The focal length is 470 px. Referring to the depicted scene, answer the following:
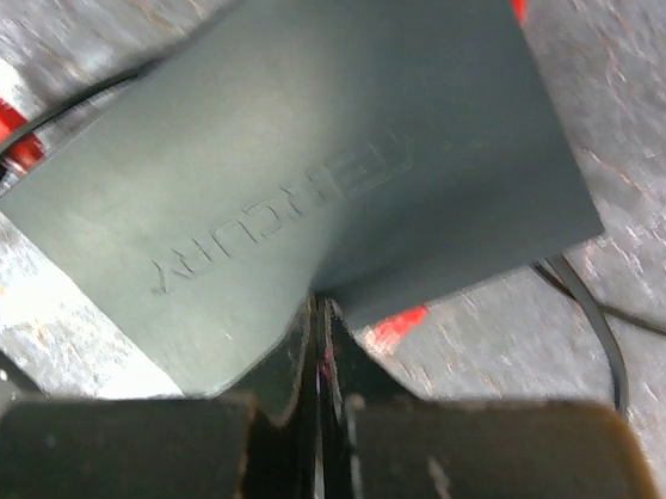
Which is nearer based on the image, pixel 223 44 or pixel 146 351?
pixel 223 44

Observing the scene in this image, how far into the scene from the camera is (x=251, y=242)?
0.464 ft

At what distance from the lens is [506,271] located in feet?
0.44

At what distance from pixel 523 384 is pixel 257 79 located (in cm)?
16.3

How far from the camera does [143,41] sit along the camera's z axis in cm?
14.6

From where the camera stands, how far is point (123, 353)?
21.3 centimetres

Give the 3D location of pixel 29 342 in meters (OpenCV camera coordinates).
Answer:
(-0.143, 0.044, 0.215)

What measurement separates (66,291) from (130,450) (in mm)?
195

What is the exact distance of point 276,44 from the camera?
0.11 meters

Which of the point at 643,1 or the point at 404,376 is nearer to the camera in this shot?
the point at 643,1

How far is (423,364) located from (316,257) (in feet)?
0.28

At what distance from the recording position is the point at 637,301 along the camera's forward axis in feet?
0.57

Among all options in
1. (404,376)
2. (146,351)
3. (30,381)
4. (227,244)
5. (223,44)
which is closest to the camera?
(223,44)

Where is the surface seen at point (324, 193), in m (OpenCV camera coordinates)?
(-0.003, -0.015, 0.130)

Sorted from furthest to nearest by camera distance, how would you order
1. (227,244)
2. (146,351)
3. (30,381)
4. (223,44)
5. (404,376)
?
(30,381), (404,376), (146,351), (227,244), (223,44)

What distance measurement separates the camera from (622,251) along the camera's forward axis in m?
0.16

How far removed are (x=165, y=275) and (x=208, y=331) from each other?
0.082 feet

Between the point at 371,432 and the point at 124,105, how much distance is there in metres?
0.12

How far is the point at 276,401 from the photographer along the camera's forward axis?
0.246ft

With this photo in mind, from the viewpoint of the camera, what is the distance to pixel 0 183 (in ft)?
0.49

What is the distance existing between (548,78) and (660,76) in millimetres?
32

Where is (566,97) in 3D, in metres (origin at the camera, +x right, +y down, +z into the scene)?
(0.071, -0.046, 0.142)

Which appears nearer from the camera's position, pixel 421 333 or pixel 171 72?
pixel 171 72
